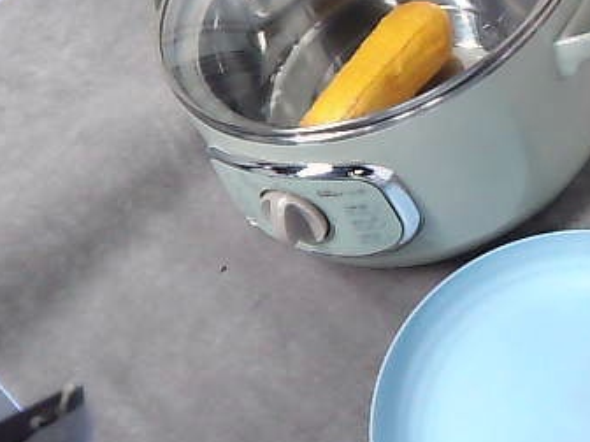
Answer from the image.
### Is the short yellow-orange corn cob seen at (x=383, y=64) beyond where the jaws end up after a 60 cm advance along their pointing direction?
Nope

